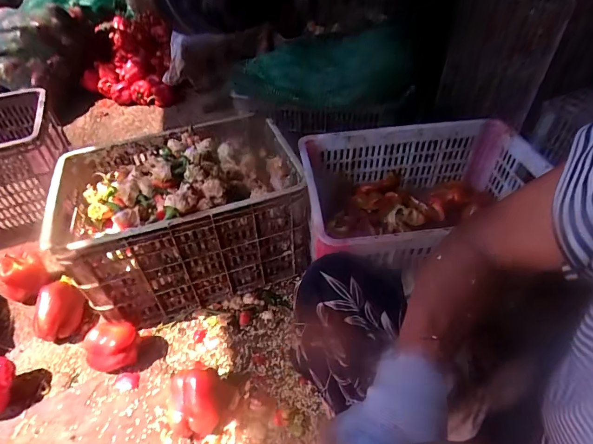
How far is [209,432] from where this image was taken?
659 millimetres

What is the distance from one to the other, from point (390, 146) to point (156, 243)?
60.1 centimetres

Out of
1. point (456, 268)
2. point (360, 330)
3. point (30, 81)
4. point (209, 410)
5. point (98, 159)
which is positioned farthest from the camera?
point (30, 81)

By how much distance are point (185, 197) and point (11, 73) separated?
4.436 feet

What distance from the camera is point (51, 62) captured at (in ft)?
5.197

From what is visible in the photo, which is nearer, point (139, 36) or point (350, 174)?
point (350, 174)

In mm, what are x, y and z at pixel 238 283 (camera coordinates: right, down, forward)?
(-144, 154, 891)

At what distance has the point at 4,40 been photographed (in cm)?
155.4

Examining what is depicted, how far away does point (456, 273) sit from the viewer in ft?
1.124

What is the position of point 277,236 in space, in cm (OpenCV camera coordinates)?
(-4.4, 3.2, 81.2)

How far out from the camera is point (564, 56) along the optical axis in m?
1.059

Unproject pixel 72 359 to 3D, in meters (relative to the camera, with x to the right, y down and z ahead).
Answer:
(-0.498, 0.307, 0.795)

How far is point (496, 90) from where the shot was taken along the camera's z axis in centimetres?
121.8

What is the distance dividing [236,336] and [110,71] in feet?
5.171

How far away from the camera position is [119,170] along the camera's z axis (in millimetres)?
897

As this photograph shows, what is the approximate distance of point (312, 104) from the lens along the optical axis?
1041 millimetres

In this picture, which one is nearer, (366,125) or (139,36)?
(366,125)

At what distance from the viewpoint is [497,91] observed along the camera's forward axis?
121.2cm

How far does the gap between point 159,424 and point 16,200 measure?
797 mm

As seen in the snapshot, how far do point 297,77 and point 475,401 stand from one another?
893 millimetres

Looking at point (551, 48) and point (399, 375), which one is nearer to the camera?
point (399, 375)

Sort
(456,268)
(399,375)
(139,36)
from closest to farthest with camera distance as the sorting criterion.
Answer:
(399,375)
(456,268)
(139,36)

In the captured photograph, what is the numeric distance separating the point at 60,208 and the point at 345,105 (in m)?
0.783
